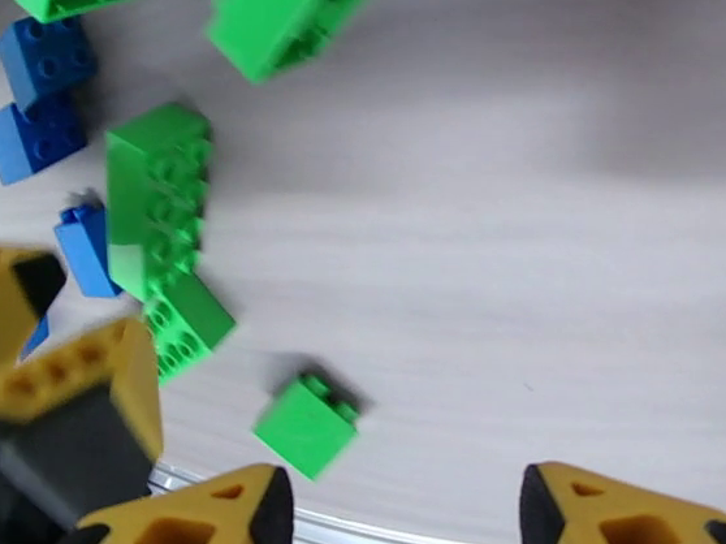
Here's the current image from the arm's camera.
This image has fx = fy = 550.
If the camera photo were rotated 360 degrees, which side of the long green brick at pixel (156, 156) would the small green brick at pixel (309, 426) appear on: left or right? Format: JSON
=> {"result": "right"}
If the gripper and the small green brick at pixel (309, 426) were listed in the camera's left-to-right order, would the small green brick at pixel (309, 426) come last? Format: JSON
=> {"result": "no"}
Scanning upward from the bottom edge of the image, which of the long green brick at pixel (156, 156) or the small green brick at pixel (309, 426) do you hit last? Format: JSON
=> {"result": "the long green brick"}
